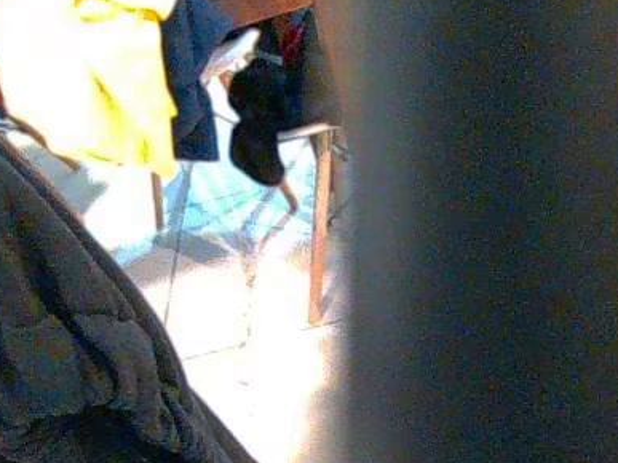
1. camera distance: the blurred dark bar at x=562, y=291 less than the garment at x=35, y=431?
Yes.
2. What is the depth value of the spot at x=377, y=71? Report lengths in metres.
0.115 m.
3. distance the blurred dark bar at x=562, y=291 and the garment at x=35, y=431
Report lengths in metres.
0.339 m.
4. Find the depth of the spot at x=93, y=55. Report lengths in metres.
0.685 m.
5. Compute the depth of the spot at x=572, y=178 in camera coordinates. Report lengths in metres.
0.095 m.
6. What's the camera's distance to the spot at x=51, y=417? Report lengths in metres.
0.353 m.
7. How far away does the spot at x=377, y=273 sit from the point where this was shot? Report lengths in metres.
0.104 m.
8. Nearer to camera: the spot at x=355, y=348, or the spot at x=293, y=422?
The spot at x=355, y=348.
